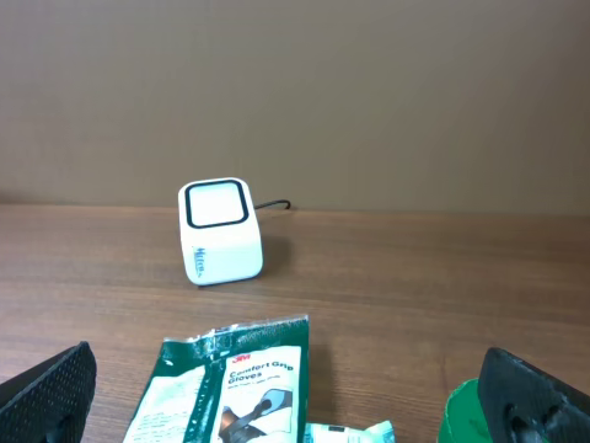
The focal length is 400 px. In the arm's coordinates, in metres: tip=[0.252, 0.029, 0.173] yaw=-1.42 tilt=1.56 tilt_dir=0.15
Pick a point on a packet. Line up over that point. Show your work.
Packet: at (224, 395)
Spot straight below the gripper: below the picture
Error right in the picture ≈ -0.052 m
Error up in the picture ≈ 0.134 m
Picture right, in the arm's axes = (cos(yaw), sin(yaw)) = (cos(-1.42), sin(-1.42)) = (0.150, -0.989)
Picture up, in the arm's axes = (-sin(yaw), cos(yaw)) = (0.989, 0.150)
Move = error right · picture right + error up · picture up = -0.052 · (0.150, -0.989) + 0.134 · (0.989, 0.150) = (0.125, 0.072) m
Goal = tip + move = (0.252, 0.029) + (0.125, 0.072) = (0.377, 0.101) m
Length of the move = √(0.125² + 0.072²) = 0.144 m
Lined up to begin with (within 0.02 m)? 0.144 ≥ 0.02, so no
